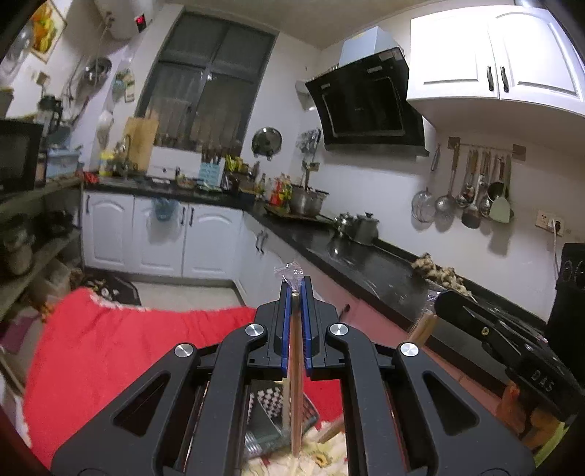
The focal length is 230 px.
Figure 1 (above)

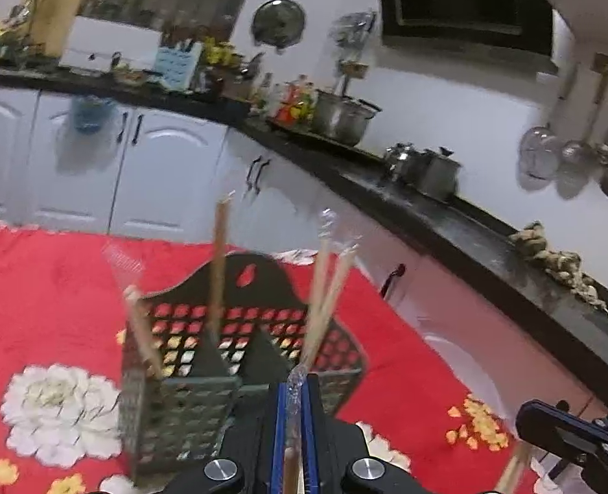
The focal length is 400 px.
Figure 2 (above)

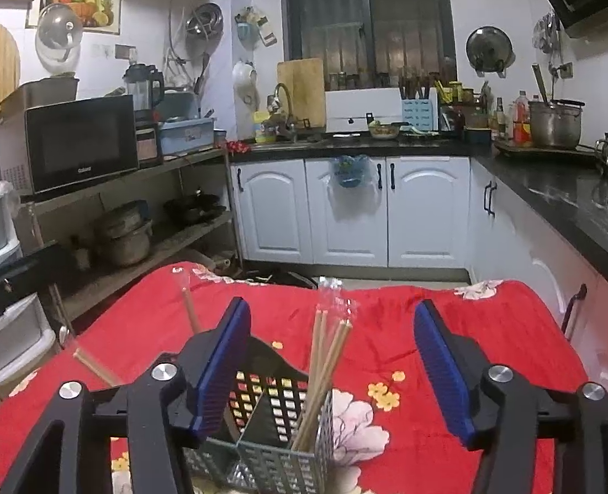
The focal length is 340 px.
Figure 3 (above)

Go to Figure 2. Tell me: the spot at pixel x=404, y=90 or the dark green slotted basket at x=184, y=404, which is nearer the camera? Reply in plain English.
The dark green slotted basket at x=184, y=404, it seems.
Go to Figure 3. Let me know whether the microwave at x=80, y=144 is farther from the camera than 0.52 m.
yes
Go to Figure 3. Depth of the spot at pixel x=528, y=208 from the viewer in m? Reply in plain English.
It's roughly 0.67 m from the lens.
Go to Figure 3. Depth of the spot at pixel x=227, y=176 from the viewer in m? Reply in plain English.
I'd estimate 1.80 m.
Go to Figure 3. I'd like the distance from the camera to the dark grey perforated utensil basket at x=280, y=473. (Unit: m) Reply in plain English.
0.23 m from the camera.
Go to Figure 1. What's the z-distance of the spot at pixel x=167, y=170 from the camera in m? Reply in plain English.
I'd say 1.77 m.
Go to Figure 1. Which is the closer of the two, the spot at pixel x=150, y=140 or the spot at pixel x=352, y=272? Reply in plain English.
The closer one is the spot at pixel x=352, y=272.
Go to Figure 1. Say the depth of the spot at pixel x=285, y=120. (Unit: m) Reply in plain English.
About 2.12 m from the camera.
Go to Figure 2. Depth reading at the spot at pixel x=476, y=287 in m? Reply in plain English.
I'd estimate 0.58 m.
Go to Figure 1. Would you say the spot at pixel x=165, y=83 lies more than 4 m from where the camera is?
no
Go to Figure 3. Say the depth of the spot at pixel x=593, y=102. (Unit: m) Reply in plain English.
It's roughly 0.95 m from the lens.
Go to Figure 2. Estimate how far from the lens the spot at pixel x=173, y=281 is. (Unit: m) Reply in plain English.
It's 0.51 m away.
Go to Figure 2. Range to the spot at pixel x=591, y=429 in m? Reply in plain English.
It's 0.14 m away.
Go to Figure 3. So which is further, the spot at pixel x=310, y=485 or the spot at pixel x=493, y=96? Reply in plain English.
The spot at pixel x=493, y=96 is further.
